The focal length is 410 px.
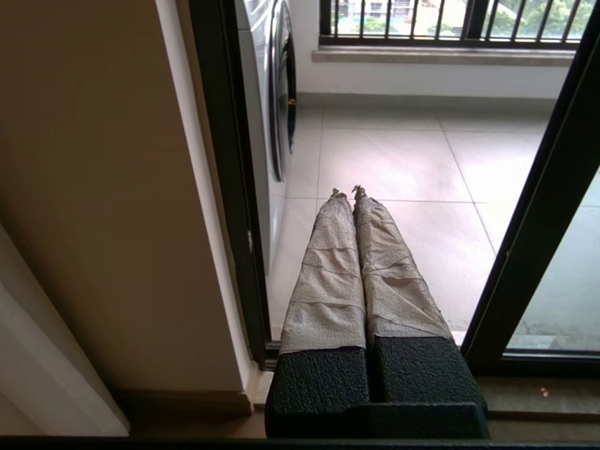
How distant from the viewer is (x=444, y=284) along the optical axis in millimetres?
1172

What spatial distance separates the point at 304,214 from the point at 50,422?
980mm

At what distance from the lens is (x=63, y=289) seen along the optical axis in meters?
0.581

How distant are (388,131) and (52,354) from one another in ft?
5.008

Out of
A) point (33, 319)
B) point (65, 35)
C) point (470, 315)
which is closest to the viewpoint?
point (65, 35)

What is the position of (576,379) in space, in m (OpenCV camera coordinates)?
(0.659, 0.367, 0.922)

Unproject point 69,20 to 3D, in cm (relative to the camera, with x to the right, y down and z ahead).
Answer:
(-19.3, -17.2, 34.8)

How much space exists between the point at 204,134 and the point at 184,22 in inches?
5.16

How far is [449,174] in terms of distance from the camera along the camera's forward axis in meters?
1.535

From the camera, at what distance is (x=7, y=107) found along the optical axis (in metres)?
0.396

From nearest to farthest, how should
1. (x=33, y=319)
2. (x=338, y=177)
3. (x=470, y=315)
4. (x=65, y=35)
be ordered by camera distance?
(x=65, y=35) → (x=33, y=319) → (x=470, y=315) → (x=338, y=177)

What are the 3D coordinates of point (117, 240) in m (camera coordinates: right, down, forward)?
(-0.234, 0.021, 0.528)

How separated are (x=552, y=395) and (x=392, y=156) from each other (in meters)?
1.022

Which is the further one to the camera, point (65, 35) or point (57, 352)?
point (57, 352)

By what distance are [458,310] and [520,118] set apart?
1.146 meters

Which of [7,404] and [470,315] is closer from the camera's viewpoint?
[7,404]

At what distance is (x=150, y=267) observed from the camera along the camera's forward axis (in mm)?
568

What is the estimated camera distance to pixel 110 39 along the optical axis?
1.185 ft

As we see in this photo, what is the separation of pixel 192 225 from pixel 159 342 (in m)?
0.287

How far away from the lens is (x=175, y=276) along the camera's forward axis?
1.927 ft

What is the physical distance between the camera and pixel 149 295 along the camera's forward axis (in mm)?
610

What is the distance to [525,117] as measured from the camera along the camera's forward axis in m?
1.796

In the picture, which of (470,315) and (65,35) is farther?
(470,315)
